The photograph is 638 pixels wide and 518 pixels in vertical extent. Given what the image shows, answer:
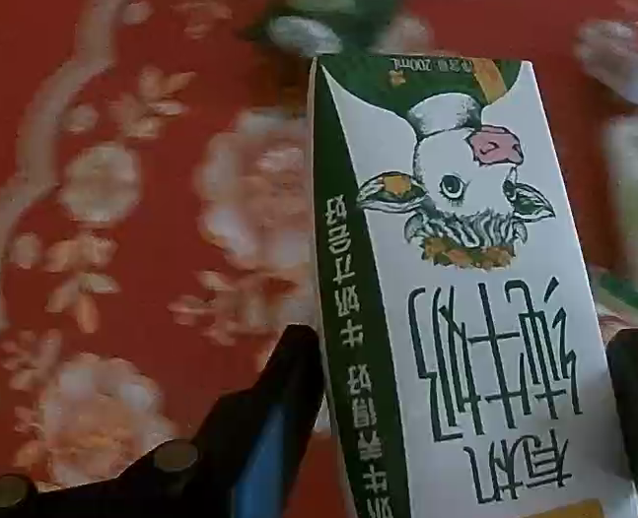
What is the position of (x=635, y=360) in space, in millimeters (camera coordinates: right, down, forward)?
(54, 19, 94)

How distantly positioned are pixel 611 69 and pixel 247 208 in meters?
0.15

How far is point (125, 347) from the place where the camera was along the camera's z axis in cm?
19.0

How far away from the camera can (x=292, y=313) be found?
7.77 inches

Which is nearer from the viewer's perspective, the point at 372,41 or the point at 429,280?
the point at 429,280

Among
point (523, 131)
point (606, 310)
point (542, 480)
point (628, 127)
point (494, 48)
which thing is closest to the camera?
point (542, 480)

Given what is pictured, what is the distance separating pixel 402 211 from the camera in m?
0.10

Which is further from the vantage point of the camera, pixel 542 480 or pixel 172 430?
pixel 172 430

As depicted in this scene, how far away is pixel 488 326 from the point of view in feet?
0.32

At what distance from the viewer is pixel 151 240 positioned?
0.20 m

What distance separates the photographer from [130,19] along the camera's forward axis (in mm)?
226

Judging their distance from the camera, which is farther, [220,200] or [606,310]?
[220,200]

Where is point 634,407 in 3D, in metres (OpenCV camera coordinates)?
(0.051, 0.026, 0.089)

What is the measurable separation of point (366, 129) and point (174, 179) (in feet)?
0.38

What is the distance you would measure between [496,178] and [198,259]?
4.71 inches

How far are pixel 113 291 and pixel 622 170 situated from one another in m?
0.18

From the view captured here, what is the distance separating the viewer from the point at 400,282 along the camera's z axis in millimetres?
99

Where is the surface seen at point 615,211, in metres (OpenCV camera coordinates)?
(0.114, -0.017, 0.215)

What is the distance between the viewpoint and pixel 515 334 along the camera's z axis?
97 millimetres

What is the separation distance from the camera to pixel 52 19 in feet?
0.74

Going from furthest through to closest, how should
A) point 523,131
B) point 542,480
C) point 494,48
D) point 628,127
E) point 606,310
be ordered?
point 494,48, point 628,127, point 606,310, point 523,131, point 542,480
